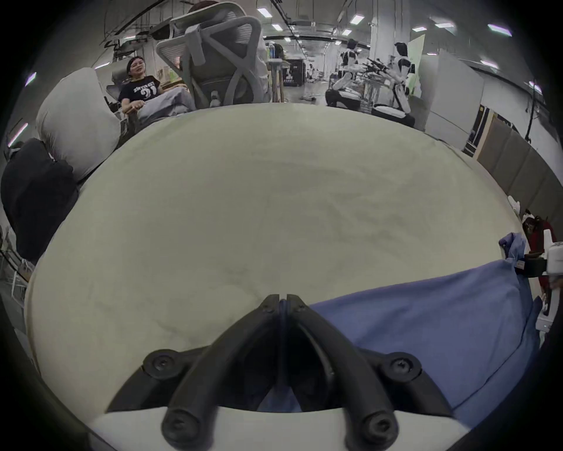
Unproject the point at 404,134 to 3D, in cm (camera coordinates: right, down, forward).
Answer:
(42.9, -32.1, 42.5)

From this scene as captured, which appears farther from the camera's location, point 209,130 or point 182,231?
point 209,130

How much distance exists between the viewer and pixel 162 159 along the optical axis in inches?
11.56

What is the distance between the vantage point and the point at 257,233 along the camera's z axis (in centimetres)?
16.2

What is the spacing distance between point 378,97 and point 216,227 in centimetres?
372.0

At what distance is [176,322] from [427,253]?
261 mm

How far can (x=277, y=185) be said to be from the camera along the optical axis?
21.1cm

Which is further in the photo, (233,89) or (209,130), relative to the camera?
(233,89)

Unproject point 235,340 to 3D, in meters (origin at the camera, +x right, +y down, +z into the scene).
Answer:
(-0.021, 0.053, 0.064)

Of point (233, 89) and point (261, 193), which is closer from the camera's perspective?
point (261, 193)

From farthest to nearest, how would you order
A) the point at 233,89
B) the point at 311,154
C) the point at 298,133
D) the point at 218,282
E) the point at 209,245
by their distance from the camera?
the point at 233,89
the point at 298,133
the point at 311,154
the point at 209,245
the point at 218,282

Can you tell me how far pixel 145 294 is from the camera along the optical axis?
0.12 meters

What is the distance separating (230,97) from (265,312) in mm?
977

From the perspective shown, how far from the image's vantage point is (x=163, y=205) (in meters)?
0.19

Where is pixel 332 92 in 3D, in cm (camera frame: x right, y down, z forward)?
(96.8, -255.4, 242.2)

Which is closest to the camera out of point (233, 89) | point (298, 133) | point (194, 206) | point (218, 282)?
point (218, 282)

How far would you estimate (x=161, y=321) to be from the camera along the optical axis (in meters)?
0.10

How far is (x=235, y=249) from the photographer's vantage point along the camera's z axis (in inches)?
5.93

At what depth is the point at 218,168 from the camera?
0.800 feet

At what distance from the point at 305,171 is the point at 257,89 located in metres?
0.84

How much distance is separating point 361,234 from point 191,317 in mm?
176

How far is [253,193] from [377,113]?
9.199ft

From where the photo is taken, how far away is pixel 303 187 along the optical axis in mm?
208
